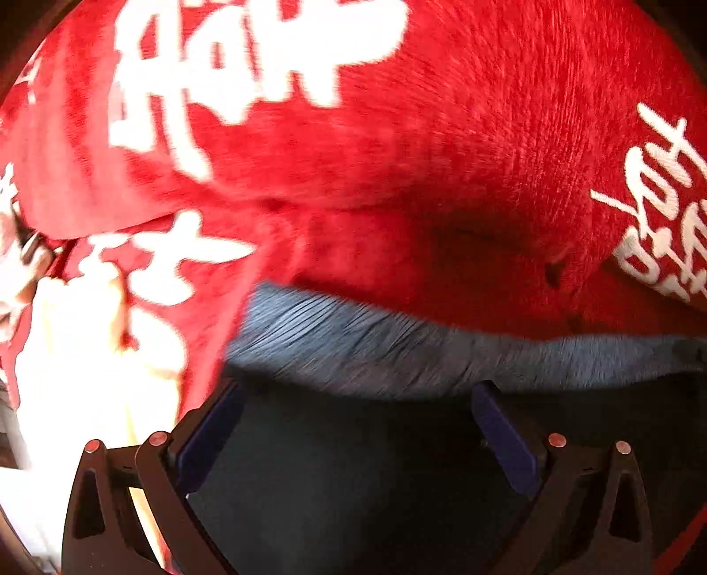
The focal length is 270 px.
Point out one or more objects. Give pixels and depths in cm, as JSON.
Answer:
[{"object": "dark pants", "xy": [354, 478], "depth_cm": 10.0}, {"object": "red blanket", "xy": [442, 177], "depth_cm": 9.1}]

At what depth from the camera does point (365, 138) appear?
8.1cm

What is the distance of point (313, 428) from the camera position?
110 mm

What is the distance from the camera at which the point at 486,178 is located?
0.277 feet

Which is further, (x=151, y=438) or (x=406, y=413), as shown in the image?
(x=406, y=413)

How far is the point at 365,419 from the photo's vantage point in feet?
0.364

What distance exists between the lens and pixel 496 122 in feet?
0.205

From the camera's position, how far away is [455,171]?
8.6cm

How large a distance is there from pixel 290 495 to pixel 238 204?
186 mm

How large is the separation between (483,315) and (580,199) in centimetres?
7.7

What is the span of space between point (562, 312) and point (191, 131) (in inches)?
8.37

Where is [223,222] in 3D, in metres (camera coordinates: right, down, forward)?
(-0.097, -0.058, 0.177)

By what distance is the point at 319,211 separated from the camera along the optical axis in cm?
16.1

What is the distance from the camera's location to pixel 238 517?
9.0cm

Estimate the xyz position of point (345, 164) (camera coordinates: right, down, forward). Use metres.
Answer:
(-0.004, -0.051, 0.094)

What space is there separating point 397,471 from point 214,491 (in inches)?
3.56

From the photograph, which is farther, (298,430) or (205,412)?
(298,430)

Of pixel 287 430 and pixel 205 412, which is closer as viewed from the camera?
pixel 205 412
